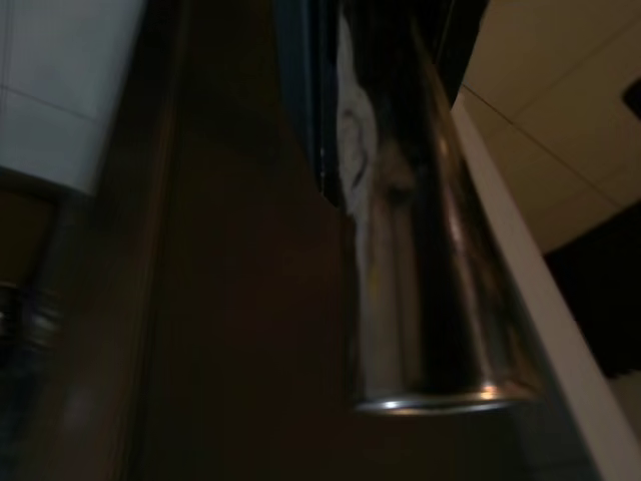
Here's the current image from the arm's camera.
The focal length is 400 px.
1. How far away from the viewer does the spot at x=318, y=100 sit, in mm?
68 millimeters
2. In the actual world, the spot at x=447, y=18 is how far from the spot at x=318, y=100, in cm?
2.4 centimeters
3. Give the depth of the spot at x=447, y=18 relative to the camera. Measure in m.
0.064 meters
